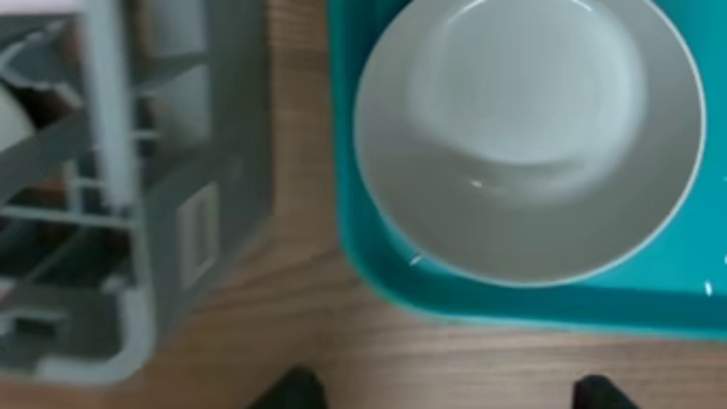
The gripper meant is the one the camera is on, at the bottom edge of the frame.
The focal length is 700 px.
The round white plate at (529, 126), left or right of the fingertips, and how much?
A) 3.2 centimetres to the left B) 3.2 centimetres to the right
B
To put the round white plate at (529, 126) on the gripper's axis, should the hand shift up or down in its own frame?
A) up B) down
B
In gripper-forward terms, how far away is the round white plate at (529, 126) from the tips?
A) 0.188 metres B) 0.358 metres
A
